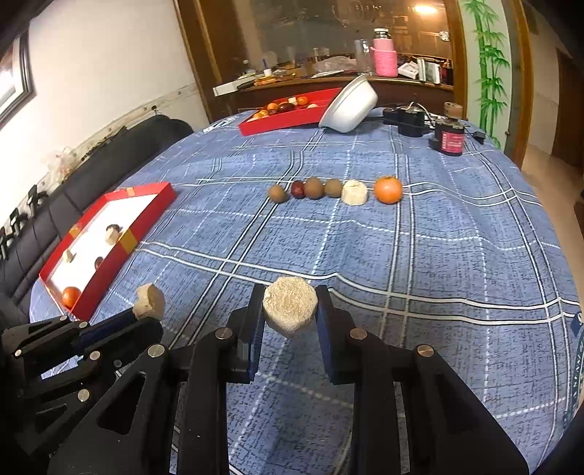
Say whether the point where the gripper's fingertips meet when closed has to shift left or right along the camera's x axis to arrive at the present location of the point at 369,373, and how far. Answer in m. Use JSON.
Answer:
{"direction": "right", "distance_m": 0.024}

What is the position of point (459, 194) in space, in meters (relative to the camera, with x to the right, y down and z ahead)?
(0.208, -0.053, 0.212)

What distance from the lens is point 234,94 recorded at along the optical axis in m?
1.045

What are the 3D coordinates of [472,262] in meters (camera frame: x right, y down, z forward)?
(0.159, 0.021, 0.146)

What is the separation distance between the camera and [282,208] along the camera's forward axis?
0.856 ft

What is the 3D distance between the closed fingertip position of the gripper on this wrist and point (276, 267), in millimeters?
69

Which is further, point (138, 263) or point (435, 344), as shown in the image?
point (138, 263)

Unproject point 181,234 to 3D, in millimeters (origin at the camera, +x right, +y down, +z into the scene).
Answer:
(-136, -5, 262)

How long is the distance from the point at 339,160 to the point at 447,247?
0.200m

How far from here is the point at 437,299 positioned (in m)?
0.137

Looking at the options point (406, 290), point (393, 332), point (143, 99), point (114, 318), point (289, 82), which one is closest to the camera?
point (114, 318)

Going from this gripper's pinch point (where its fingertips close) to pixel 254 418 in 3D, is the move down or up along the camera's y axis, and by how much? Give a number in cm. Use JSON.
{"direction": "down", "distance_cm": 7.5}

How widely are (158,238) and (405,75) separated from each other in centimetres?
84.4

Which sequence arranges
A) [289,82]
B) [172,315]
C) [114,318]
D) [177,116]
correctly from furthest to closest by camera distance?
[177,116] → [289,82] → [172,315] → [114,318]

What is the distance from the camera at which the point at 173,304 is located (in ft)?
0.609

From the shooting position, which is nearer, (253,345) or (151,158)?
(253,345)

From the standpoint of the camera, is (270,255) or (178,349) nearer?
(178,349)

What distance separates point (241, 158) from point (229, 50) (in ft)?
3.894

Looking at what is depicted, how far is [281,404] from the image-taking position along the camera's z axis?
0.363 feet

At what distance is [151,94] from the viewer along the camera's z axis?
112.8 cm

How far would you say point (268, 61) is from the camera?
89.1cm

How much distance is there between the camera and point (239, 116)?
674mm

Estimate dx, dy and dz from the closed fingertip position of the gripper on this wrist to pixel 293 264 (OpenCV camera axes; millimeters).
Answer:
(3, -14, 66)

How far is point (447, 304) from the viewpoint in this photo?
0.131m

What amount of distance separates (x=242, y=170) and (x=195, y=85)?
5.291 feet

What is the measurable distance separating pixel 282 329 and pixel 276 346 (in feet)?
0.173

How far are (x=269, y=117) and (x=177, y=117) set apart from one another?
132.9cm
